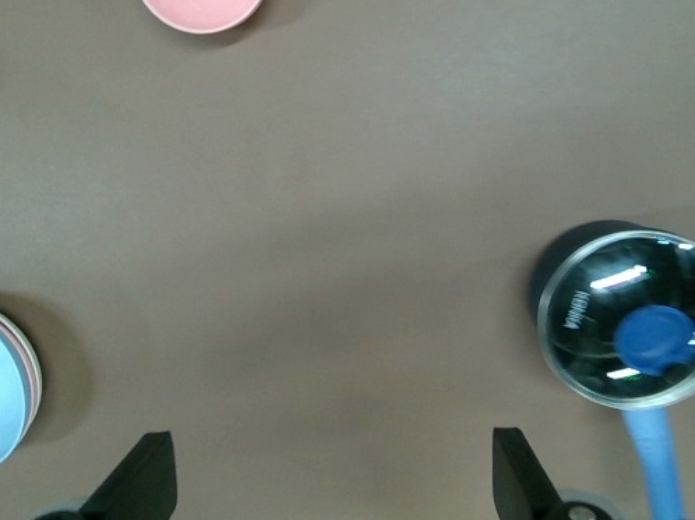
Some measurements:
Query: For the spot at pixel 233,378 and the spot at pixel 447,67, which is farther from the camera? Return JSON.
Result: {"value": "spot at pixel 233,378"}
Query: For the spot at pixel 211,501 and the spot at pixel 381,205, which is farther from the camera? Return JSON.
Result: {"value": "spot at pixel 211,501"}
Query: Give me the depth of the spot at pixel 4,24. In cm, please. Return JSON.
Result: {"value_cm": 59}
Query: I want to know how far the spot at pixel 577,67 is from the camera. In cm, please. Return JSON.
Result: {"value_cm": 52}
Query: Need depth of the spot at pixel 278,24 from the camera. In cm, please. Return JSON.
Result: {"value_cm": 55}
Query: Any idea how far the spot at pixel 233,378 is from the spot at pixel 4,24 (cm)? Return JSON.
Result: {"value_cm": 47}
